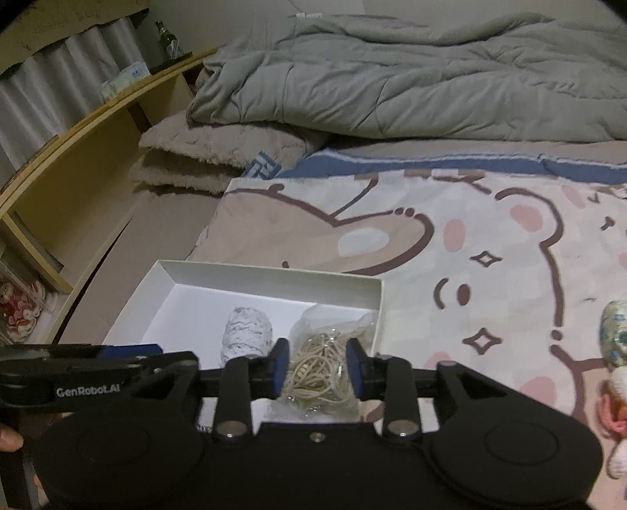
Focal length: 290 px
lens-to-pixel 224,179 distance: 22.7 inches
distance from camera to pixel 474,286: 10.7 inches
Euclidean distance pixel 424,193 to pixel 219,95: 17.0 inches
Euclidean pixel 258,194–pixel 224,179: 6.6 inches
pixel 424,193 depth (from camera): 14.6 inches
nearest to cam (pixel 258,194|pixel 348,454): pixel 348,454
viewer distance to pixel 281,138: 22.3 inches
